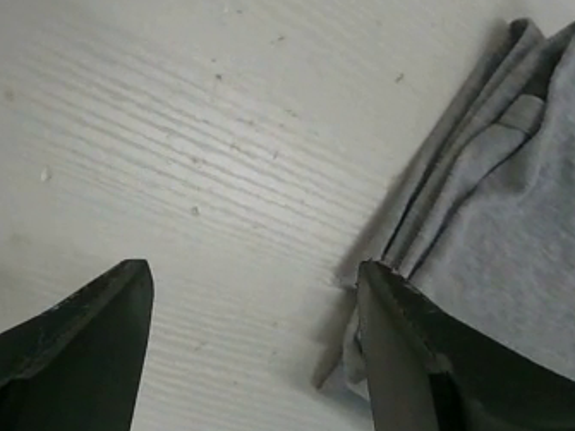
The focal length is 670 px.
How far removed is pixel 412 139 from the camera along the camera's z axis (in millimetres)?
271

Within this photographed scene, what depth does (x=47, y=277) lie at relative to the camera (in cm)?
20.0

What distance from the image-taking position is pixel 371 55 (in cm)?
25.8

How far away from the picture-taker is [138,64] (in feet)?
0.690

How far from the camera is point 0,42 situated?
0.621ft

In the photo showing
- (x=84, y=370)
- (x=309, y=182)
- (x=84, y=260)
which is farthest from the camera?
(x=309, y=182)

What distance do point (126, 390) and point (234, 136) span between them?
0.120m

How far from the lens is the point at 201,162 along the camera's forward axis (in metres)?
0.224

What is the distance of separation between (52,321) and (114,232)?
0.352 feet

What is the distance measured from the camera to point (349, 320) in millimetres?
255

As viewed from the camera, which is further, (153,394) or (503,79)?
(503,79)

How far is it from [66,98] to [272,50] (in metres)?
0.074

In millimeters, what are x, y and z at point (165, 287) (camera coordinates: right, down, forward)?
(-40, 24, 220)

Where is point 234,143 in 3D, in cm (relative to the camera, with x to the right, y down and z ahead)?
(-1.8, -2.5, 23.0)

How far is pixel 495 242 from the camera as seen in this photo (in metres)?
0.285

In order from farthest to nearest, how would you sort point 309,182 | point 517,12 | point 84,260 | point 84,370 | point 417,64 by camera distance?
point 517,12 → point 417,64 → point 309,182 → point 84,260 → point 84,370

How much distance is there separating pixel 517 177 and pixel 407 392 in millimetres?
194

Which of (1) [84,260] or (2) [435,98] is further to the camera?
(2) [435,98]

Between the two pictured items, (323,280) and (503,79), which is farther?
(503,79)

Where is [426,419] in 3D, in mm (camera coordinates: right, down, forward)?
(18, 26, 85)

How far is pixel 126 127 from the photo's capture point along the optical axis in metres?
0.210

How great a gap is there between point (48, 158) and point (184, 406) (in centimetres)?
9.3

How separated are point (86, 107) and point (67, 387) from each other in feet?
0.418
